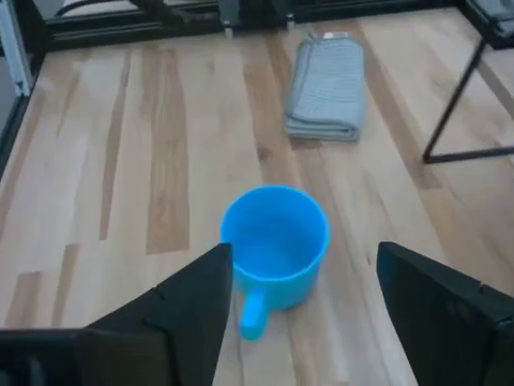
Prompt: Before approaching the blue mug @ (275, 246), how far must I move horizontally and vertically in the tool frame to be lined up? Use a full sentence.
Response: To center the blue mug @ (275, 246) on the tool axis, the gripper moves 0.007 m left and 0.116 m down.

